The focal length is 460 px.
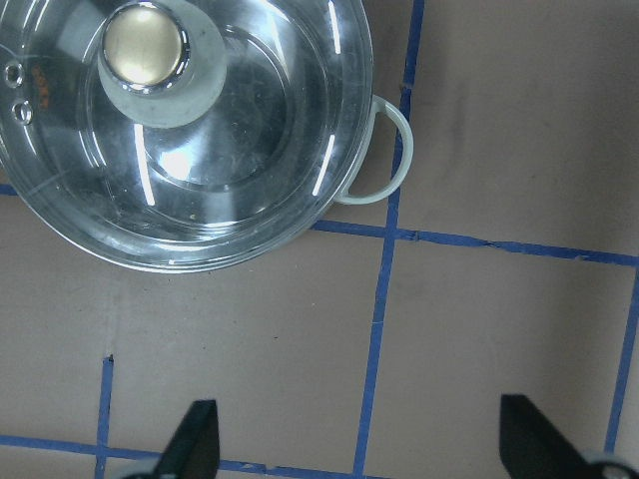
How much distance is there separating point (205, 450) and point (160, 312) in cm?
32.3

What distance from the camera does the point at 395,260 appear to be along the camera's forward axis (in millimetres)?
423

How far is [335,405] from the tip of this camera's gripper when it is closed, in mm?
291

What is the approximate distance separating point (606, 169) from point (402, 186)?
18.6 cm

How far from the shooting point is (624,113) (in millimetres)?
414

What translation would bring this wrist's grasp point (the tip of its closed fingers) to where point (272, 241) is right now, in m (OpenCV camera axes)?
(-0.045, -0.057, 0.133)

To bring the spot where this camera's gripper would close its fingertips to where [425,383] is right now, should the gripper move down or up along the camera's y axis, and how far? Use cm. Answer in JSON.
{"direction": "down", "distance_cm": 7.8}

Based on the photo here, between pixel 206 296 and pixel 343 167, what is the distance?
208 millimetres

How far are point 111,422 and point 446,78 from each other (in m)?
0.445

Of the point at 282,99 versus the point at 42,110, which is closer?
the point at 42,110

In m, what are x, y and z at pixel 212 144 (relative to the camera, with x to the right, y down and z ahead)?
(-0.093, -0.076, 0.380)

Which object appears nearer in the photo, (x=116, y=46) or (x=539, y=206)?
(x=116, y=46)

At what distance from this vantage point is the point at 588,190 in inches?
16.49

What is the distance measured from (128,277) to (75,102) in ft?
0.532

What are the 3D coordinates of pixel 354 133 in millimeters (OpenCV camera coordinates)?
(18, -65, 288)

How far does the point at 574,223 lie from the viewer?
42.1 cm

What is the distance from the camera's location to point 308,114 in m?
0.376

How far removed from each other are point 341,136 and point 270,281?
180 millimetres

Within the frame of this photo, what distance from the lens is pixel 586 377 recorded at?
0.432 m

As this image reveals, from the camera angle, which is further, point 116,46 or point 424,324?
point 424,324

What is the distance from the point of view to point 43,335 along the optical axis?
0.430 metres

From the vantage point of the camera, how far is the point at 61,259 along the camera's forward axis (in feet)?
1.396

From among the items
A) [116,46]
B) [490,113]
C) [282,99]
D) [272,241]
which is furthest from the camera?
[490,113]

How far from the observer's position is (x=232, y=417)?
0.434 m

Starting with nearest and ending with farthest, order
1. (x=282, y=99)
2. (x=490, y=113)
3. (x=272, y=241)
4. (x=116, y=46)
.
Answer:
(x=116, y=46)
(x=272, y=241)
(x=282, y=99)
(x=490, y=113)

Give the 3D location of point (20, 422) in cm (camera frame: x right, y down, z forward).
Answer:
(-29.1, 17.8, 43.6)

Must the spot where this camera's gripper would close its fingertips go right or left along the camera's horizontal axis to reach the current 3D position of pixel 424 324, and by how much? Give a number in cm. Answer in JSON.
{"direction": "right", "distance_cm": 8.1}
